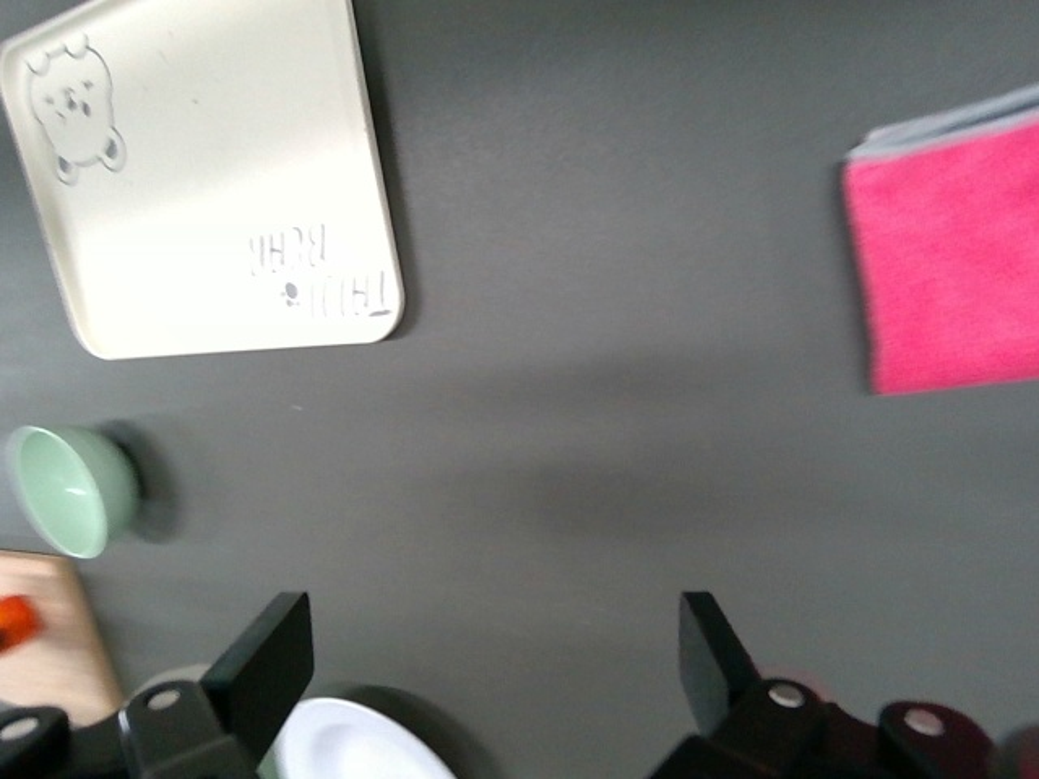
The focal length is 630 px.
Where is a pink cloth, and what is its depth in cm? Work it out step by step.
Location: (944, 211)
Opposite edges: (939, 138), (967, 383)
Span in the image = √((967 − 939)² + (383 − 138)²) = 247 px
Physical span ≈ 10.9 cm
Distance = focal length × physical span / span in the image = 630 × 10.9 / 247 = 27.8 cm
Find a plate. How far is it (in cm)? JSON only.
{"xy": [333, 737], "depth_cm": 56.7}
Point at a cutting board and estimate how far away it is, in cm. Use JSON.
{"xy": [59, 669], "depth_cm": 80.5}
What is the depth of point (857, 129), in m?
0.29
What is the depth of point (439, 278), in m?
0.41
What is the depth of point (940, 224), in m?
0.27
